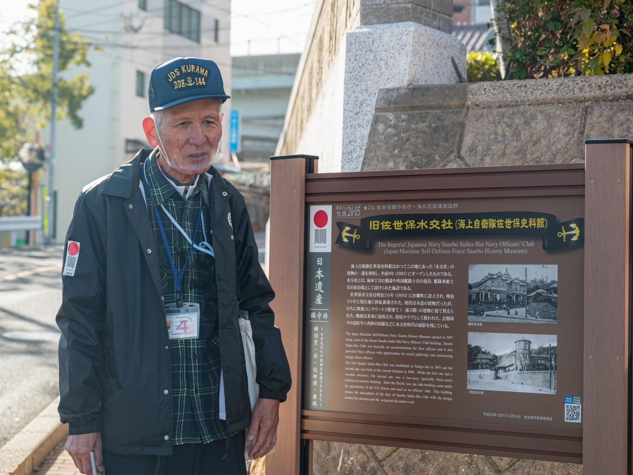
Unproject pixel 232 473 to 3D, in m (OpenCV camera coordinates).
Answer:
(-0.32, 0.90, 2.70)

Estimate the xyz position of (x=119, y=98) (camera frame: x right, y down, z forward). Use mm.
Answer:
(-9297, -6561, 33795)

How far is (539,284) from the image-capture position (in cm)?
263

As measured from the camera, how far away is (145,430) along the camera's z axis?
2429mm

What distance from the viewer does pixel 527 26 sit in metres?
4.81

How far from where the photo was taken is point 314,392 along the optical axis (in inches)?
117

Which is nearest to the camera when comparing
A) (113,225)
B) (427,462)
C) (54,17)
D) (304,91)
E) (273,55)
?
(113,225)

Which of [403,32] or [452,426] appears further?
[403,32]

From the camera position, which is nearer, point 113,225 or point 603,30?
point 113,225

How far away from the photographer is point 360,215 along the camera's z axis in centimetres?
295

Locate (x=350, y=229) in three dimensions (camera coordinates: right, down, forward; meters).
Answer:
(0.14, -0.03, 2.96)

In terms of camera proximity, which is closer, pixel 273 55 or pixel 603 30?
pixel 603 30

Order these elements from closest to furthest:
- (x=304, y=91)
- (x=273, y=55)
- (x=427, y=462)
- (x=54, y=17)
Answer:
(x=427, y=462), (x=304, y=91), (x=54, y=17), (x=273, y=55)

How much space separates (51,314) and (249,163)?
42.8 m

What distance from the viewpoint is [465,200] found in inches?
109

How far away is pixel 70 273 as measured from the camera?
2.47m

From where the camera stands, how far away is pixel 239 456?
2735 millimetres

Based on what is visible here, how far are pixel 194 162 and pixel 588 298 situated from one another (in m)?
1.54

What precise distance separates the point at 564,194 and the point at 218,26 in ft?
136

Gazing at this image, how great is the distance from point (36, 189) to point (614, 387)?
110ft

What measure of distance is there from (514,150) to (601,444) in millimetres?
1861

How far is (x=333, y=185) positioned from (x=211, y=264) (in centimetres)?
66

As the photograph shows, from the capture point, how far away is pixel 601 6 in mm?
4192
